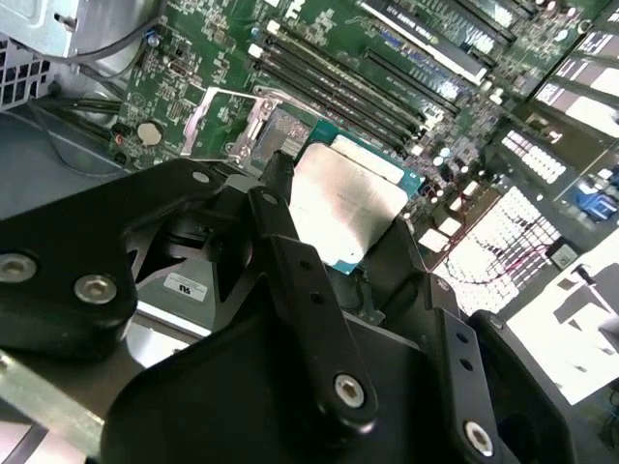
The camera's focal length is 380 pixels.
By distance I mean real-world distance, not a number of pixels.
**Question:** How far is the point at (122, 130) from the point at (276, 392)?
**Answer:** I get 0.323 meters.

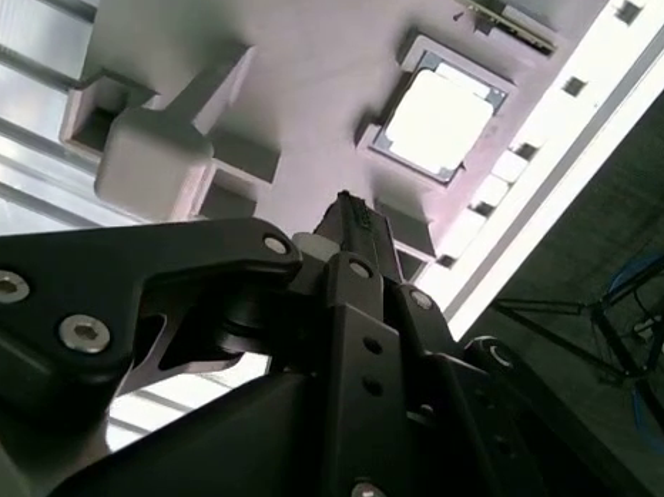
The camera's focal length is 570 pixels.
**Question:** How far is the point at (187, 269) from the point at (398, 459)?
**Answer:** I get 0.047 meters.

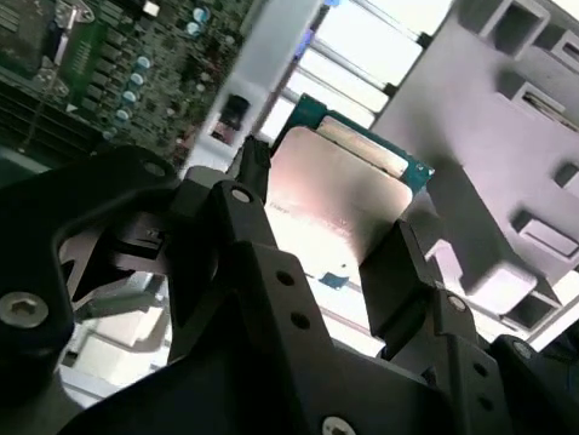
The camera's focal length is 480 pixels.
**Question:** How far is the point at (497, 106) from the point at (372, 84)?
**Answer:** I get 0.090 meters.

